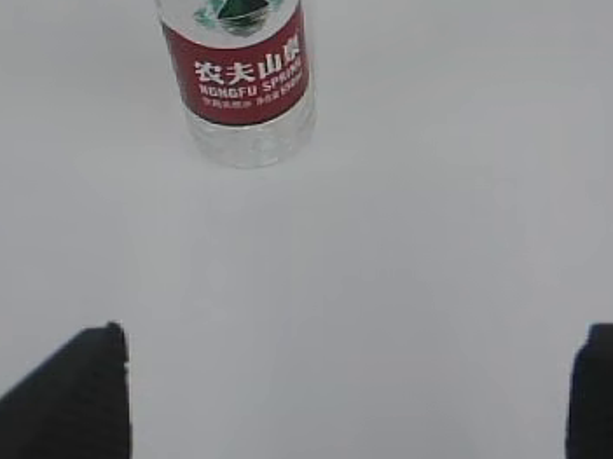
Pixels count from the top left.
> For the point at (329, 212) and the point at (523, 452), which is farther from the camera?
The point at (329, 212), by depth.
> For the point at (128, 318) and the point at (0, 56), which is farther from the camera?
The point at (0, 56), by depth.
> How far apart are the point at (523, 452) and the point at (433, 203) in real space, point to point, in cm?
Around 12.1 centimeters.
